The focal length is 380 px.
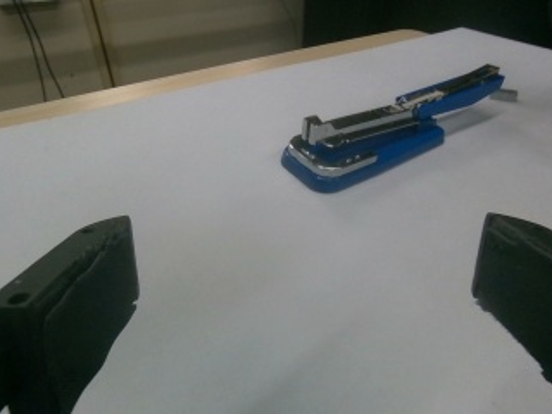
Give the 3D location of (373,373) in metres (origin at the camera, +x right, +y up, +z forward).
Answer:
(0.041, -0.070, 0.158)

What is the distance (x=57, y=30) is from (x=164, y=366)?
4.498 ft

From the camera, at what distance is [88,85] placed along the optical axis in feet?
4.337

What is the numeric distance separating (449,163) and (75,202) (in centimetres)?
26.9

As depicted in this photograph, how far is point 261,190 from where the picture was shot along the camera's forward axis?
0.835ft

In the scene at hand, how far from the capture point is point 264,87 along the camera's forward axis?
1.288 ft

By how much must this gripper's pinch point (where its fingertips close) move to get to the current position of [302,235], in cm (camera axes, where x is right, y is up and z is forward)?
(0.9, -0.9, 10.8)

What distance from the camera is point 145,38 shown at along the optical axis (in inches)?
54.03

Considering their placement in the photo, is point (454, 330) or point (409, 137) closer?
point (454, 330)

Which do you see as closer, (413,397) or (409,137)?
(413,397)

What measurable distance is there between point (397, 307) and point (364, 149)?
0.412 ft

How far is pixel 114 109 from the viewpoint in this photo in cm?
34.5

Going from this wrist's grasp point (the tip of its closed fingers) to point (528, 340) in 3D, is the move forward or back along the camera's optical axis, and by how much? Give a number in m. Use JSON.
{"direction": "back", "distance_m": 0.034}

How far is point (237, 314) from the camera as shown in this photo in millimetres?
179

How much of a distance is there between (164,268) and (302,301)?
0.076 m

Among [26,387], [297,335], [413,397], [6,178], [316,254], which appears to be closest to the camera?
[26,387]

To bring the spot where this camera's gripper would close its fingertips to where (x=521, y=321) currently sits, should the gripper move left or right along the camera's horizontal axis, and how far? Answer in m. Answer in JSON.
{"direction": "right", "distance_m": 0.046}

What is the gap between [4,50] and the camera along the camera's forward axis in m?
1.098

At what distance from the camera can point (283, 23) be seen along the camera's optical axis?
1699 millimetres

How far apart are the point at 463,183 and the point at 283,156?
0.421ft

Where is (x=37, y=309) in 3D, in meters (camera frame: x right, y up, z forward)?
(-0.038, -0.016, 0.058)

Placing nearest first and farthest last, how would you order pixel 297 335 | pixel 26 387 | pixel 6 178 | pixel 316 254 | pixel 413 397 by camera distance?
pixel 26 387 → pixel 413 397 → pixel 297 335 → pixel 316 254 → pixel 6 178

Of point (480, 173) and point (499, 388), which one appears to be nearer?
point (499, 388)

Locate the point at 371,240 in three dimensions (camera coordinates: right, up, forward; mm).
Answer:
(56, -20, 219)

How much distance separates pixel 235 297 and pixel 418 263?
0.101m

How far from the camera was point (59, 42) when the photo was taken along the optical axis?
1.200 meters

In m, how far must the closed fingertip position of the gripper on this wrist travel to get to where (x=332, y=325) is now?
0.081
